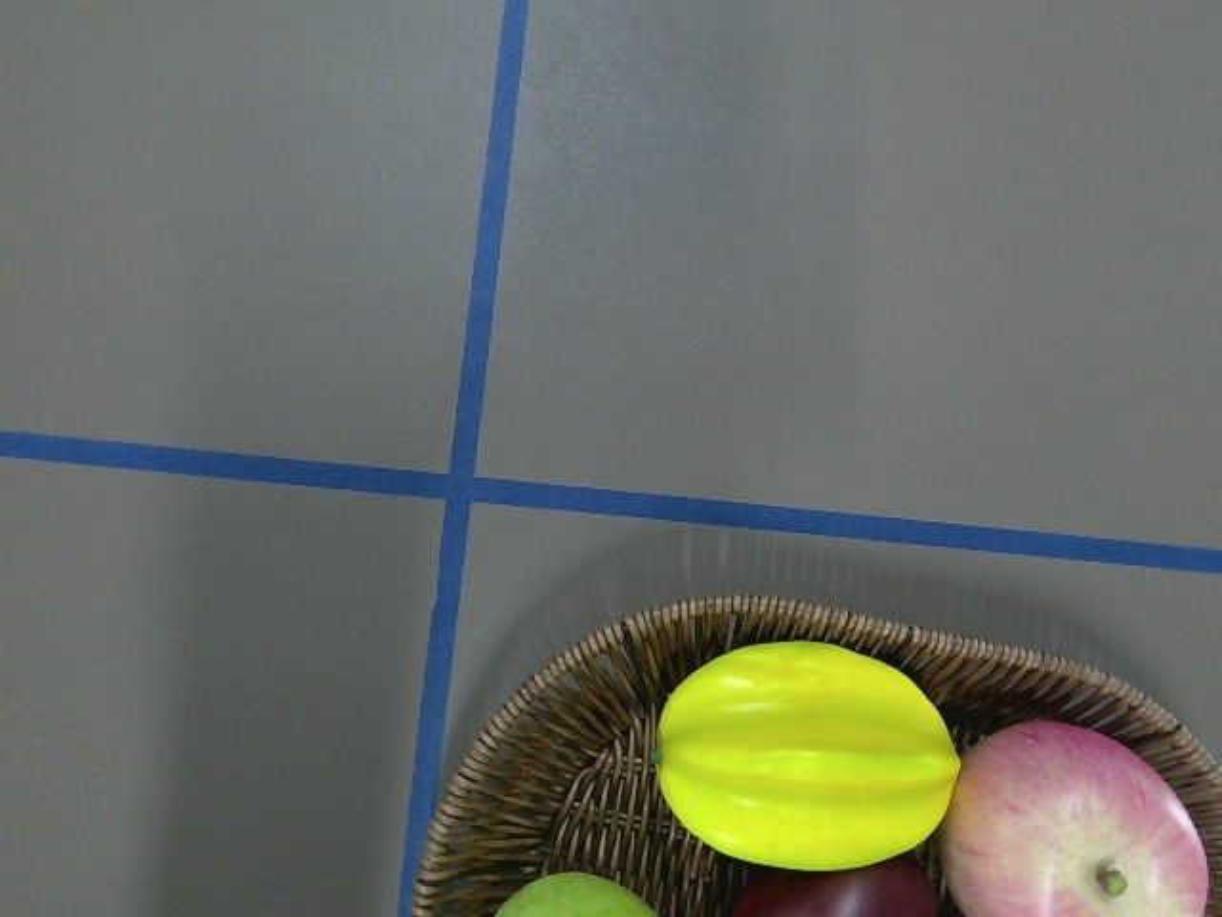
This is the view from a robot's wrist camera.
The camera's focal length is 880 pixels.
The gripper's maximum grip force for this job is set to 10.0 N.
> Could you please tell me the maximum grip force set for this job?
10.0 N.
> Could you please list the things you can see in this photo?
I can see a wicker basket holding a yellow ridged fruit, a pink and cream fruit, a dark red fruit and a green fruit, on a gray surface with blue tape lines.
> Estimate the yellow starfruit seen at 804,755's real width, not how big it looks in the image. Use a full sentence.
The width across the yellow starfruit seen at 804,755 works out to 10.0 cm.
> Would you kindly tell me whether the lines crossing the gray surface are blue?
Yes, the lines crossing the gray surface are blue.
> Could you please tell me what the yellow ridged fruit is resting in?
In the wicker basket.
